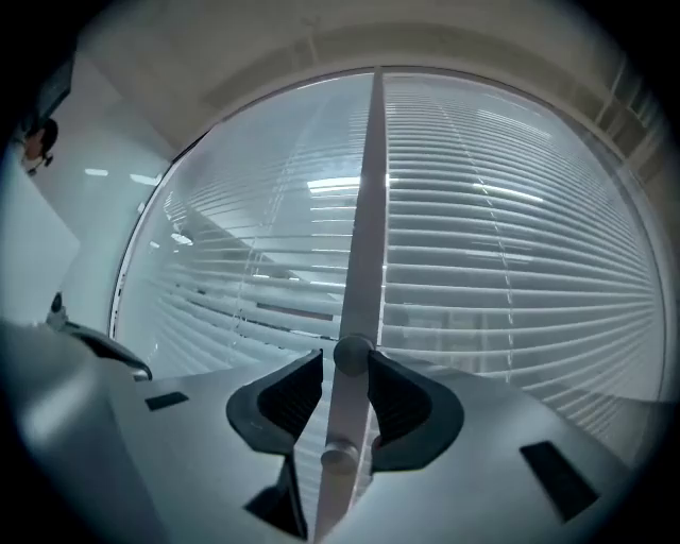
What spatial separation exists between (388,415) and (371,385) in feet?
0.083

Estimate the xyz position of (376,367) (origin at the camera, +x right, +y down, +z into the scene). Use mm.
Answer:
(23, 63, 94)

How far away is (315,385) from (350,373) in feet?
0.091

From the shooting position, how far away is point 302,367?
82mm

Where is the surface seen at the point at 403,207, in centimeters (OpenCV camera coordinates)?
(7.0, -7.0, 16.7)

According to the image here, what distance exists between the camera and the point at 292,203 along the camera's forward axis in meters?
0.233

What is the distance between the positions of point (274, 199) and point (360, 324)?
23.8 centimetres

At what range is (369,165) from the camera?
177 millimetres

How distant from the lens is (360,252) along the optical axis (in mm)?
149

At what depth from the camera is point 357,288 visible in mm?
138

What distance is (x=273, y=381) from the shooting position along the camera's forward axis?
6.1 centimetres

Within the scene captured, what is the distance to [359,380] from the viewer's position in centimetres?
11.0

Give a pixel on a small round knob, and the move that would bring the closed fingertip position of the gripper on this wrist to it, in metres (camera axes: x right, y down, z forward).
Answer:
(352, 354), offset (0.015, 0.009, 0.003)

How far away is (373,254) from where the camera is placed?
147 mm
